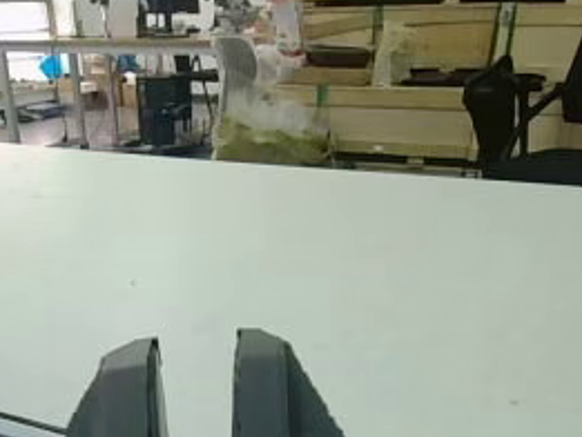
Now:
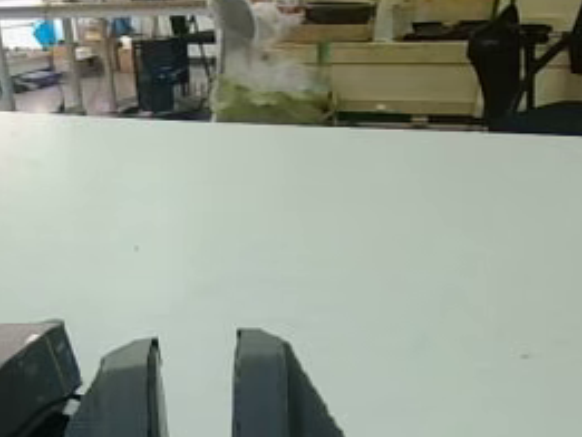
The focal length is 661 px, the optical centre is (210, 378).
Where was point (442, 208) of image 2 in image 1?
[436, 250]
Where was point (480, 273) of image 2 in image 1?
[472, 315]
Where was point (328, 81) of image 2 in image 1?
[327, 122]
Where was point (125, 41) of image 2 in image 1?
[130, 76]
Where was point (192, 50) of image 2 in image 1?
[195, 87]
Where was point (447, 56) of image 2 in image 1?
[443, 102]
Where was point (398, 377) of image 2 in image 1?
[389, 416]
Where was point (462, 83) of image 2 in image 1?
[458, 128]
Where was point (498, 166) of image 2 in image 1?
[491, 210]
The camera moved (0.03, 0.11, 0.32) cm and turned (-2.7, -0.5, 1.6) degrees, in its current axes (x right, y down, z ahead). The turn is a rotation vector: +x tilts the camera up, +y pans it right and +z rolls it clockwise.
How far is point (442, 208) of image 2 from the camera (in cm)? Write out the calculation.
In image 1: (436, 250)
Lens distortion: small
Corrected for the turn = (436, 250) rotated by (2.7, 0.5, -1.6) degrees = (441, 210)
Shift in y = 210 - 208 = 2 px, too small to triangulate
Estimated depth ≈ 46.9 cm
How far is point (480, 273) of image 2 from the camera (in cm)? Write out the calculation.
In image 1: (472, 315)
Lens distortion: small
Corrected for the turn = (472, 315) rotated by (2.7, 0.5, -1.6) degrees = (478, 276)
Shift in y = 276 - 273 = 3 px, too small to triangulate
Estimated depth ≈ 37.0 cm
